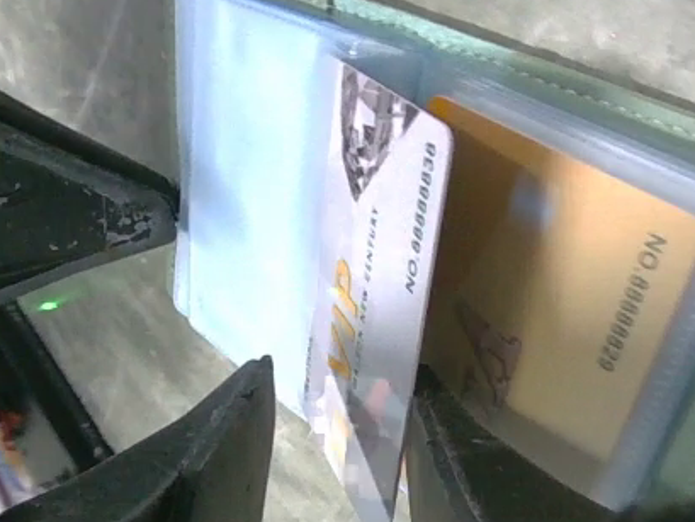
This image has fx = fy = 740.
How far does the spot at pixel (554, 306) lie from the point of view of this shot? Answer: 12 centimetres
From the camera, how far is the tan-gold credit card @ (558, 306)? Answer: 12 centimetres
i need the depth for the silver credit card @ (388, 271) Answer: 13 centimetres
